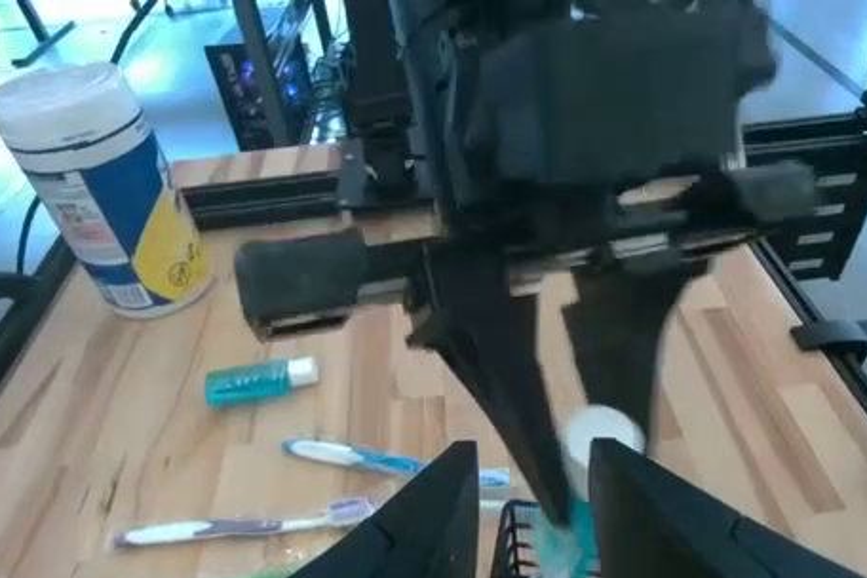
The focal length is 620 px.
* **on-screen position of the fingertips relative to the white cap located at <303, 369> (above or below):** below
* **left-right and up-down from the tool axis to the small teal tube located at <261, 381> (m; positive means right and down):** (-0.195, 0.144)
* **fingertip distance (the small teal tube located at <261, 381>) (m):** 0.444
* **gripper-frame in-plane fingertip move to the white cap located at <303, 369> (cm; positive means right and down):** (-16.2, 13.7)
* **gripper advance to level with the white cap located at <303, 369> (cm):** 38.0
